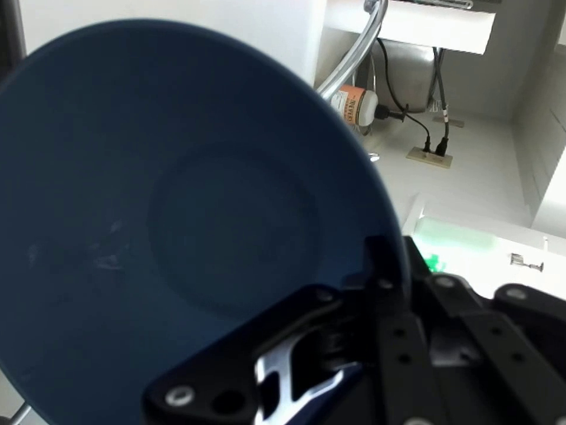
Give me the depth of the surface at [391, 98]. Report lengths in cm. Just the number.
109.4
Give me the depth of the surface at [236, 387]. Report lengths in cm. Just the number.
8.9
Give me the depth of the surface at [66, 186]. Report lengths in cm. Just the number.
19.1
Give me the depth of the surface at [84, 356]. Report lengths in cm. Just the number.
19.6
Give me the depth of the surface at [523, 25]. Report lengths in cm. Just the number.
171.5
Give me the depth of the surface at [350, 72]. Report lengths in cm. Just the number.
52.4
